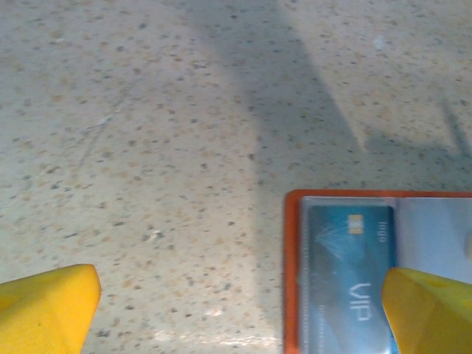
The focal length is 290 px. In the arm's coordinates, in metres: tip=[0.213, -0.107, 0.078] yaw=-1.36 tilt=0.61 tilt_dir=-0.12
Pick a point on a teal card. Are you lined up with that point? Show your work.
Teal card: pixel (346, 273)
Going straight down, the gripper lands at: (213, 249)
Error right in the image ≈ 0.074 m
Error up in the image ≈ -0.014 m
Image right, in the arm's axes = (cos(yaw), sin(yaw)) = (cos(-1.36), sin(-1.36)) = (0.209, -0.978)
Image up, in the arm's axes = (-sin(yaw), cos(yaw)) = (0.978, 0.209)
Move = error right × image right + error up × image up = 0.074 × (0.209, -0.978) + (-0.014) × (0.978, 0.209) = (0.002, -0.075) m
Goal = tip + move = (0.213, -0.107) + (0.002, -0.075) = (0.215, -0.182) m
Distance to move = √(0.002² + (-0.075)²) = 0.075 m
Lined up (within 0.02 m)? 0.075 ≥ 0.02, so no
